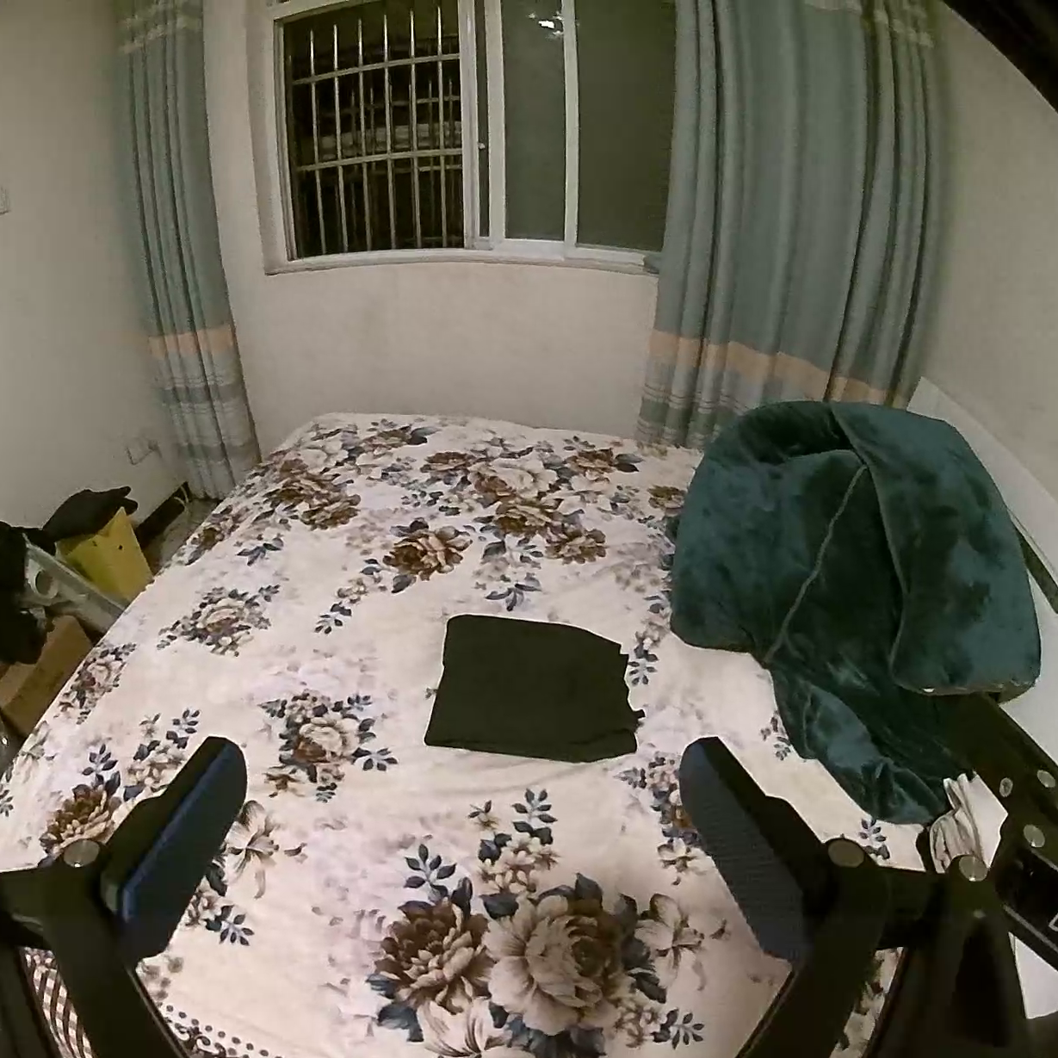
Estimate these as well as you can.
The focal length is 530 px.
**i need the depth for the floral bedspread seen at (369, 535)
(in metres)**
1.185 metres.

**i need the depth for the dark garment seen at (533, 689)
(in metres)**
0.868 metres.

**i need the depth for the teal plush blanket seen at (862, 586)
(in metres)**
0.788 metres.

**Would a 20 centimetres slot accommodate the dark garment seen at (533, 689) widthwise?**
No.

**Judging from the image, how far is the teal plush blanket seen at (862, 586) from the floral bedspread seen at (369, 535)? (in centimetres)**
104.9 centimetres.

